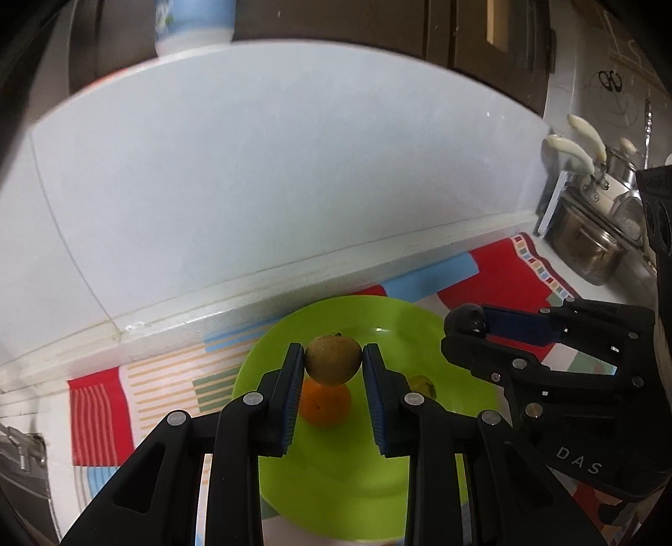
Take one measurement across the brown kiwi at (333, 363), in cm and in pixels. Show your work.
Real span: about 2.3 cm
Endpoints: (333, 335), (333, 386)
Span in the image = 386 - 335 = 51 px
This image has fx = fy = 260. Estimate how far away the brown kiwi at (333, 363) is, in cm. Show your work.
Depth = focal length * real span / span in the image = 260 * 2.3 / 51 = 11.7 cm
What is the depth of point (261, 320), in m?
0.236
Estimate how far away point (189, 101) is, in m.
0.108
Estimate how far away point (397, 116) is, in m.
0.177
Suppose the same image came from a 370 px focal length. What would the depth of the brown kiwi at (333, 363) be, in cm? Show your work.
Depth = focal length * real span / span in the image = 370 * 2.3 / 51 = 16.7 cm
